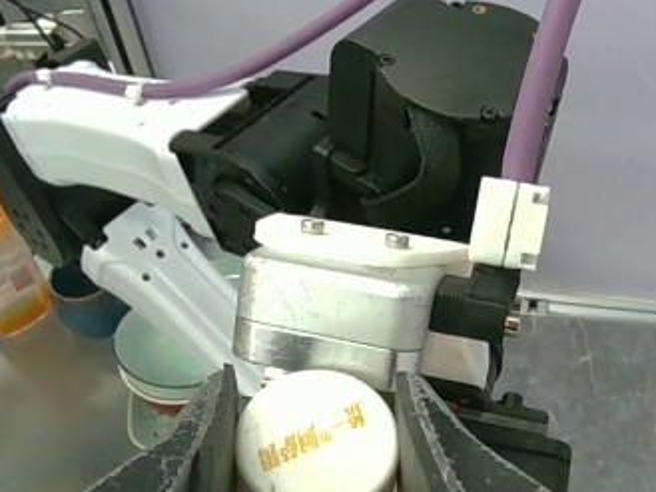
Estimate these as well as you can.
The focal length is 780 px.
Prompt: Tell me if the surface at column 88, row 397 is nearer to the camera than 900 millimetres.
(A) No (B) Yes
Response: (B)

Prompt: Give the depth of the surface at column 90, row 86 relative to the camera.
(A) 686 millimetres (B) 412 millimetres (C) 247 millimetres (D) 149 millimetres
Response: (B)

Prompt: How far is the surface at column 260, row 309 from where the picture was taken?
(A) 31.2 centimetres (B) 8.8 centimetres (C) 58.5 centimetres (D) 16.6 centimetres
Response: (D)

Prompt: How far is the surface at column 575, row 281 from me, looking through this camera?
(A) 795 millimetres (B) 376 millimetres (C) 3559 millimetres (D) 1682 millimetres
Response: (A)

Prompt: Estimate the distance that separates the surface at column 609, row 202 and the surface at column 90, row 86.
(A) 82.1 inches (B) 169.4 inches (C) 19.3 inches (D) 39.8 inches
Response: (C)

